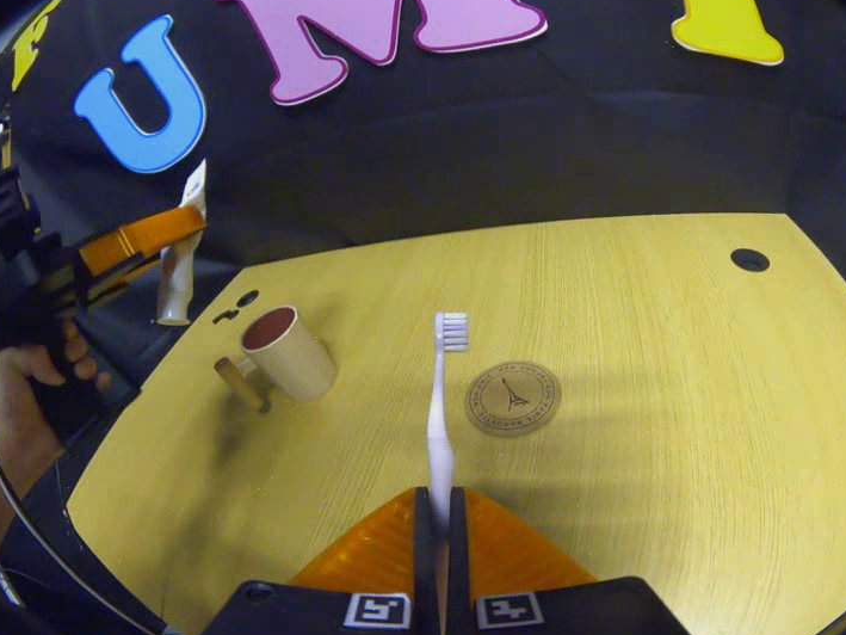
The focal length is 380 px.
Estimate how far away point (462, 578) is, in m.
0.075
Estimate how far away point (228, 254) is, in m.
0.743
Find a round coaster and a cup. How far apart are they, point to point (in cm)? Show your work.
Round coaster: pixel (512, 398), depth ≈ 33.8 cm
Cup: pixel (289, 356), depth ≈ 38.0 cm
Offset in the image plane ≈ 22.3 cm
Depth offset = 38.0 - 33.8 = 4.2 cm
Distance = √(offset in the image plane² + depth offset²) = √(22.3² + 4.2²) = 22.7 cm
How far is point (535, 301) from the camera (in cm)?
43.3
